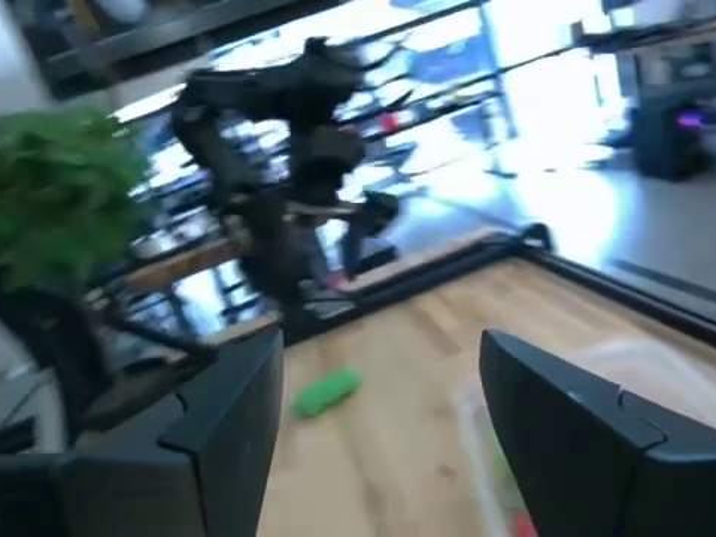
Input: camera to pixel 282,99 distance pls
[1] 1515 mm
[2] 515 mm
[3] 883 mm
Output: [2]
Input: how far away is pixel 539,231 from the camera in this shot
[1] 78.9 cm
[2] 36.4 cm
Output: [1]
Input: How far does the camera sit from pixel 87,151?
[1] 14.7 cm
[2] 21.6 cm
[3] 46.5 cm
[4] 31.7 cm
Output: [3]
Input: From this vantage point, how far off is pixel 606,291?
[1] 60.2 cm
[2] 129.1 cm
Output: [1]
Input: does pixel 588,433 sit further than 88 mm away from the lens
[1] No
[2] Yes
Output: [1]
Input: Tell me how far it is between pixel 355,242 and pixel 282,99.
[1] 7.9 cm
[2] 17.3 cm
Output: [2]
